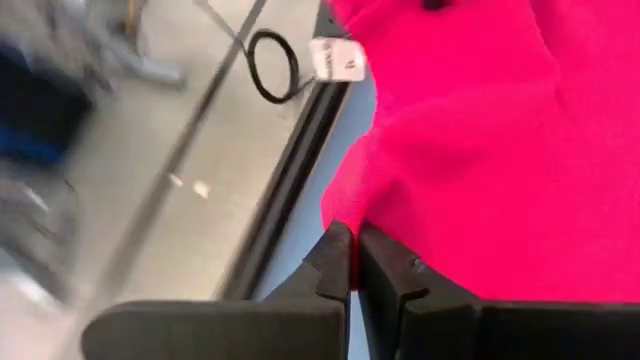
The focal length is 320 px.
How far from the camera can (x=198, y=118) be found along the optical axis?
1.736 m

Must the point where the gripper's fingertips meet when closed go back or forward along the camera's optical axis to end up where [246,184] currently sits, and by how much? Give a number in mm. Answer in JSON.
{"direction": "forward", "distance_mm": 1377}

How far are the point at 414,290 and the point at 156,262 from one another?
5.600 ft

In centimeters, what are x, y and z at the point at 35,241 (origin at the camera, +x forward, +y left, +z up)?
(155.5, 139.5, -28.1)

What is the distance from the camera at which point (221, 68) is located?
176.9cm

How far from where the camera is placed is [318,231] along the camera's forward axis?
23.9 centimetres

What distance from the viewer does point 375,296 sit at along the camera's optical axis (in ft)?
0.269

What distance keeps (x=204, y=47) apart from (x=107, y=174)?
920mm

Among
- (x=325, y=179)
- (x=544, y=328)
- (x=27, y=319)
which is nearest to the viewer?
(x=544, y=328)

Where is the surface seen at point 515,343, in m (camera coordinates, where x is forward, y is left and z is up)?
(0.036, -0.021, -0.018)

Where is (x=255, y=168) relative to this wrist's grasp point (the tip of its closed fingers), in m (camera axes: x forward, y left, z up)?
(1.386, 0.320, 0.089)

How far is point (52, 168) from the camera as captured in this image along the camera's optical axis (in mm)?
1676

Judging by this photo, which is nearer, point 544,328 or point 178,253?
point 544,328

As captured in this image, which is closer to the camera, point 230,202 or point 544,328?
point 544,328

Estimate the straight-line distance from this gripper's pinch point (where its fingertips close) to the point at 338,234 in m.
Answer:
0.020

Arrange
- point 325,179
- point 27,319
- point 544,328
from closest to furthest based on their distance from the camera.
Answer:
point 544,328 → point 325,179 → point 27,319

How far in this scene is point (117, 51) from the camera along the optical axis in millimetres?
1809

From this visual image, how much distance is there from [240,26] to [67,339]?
171.9 centimetres

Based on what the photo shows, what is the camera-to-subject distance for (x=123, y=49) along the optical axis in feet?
5.997

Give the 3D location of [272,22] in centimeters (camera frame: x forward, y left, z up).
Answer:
(170.7, 26.6, 85.4)

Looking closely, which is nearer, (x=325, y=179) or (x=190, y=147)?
(x=325, y=179)

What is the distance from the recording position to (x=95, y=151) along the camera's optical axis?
6.288 feet

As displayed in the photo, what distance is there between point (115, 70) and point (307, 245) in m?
2.150

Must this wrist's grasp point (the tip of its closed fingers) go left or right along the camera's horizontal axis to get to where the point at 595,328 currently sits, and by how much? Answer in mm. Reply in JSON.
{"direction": "right", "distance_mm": 19}

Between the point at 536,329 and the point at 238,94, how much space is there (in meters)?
1.770

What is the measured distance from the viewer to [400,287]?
2.50 inches

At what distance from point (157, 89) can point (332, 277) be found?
2.182m
